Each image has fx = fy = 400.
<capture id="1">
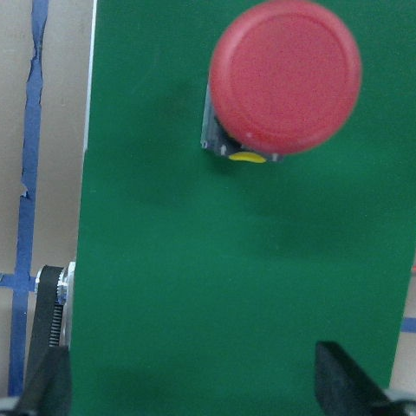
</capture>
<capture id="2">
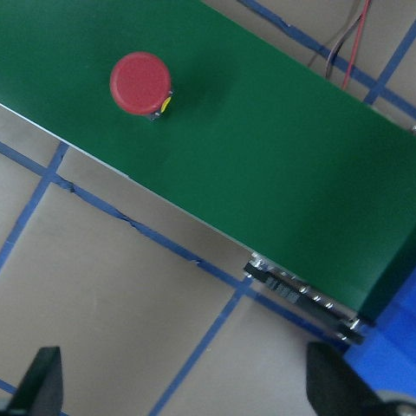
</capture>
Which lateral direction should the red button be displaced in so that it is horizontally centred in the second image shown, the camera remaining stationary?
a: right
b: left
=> a
